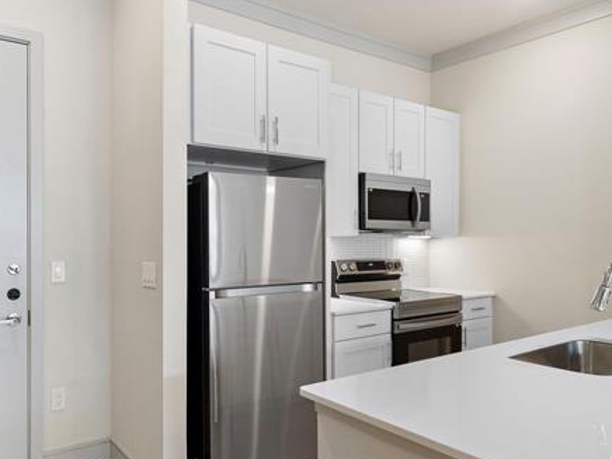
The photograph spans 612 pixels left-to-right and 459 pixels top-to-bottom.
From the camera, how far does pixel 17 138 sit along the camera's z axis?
274cm

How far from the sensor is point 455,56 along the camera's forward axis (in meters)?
4.73

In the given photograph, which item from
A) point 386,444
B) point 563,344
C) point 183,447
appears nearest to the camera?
point 386,444

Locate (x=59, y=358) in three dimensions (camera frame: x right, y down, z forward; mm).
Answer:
(-1350, 705, 2872)

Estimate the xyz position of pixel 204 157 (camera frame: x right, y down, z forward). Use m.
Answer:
(-0.65, -0.44, 3.36)

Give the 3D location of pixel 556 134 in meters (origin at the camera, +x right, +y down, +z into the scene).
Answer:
(1.78, -0.68, 4.07)

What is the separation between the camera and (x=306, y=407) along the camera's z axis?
301 centimetres

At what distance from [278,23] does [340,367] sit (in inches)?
93.7

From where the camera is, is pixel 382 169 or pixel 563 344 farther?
pixel 382 169

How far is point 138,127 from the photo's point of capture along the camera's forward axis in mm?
2748

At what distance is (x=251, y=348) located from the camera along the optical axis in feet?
9.27

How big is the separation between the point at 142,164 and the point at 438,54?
124 inches

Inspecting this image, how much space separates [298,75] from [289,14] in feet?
2.98

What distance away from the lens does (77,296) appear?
2946mm

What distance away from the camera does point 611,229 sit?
3766mm

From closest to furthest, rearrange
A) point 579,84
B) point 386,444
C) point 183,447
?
point 386,444 < point 183,447 < point 579,84

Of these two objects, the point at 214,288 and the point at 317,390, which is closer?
the point at 317,390

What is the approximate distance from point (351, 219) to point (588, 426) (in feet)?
8.94

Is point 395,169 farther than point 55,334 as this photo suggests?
Yes

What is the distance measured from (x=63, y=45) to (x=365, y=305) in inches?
91.4

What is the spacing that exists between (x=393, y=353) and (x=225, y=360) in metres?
1.33

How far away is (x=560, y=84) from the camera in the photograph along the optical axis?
405 cm

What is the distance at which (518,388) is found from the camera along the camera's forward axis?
1.51m
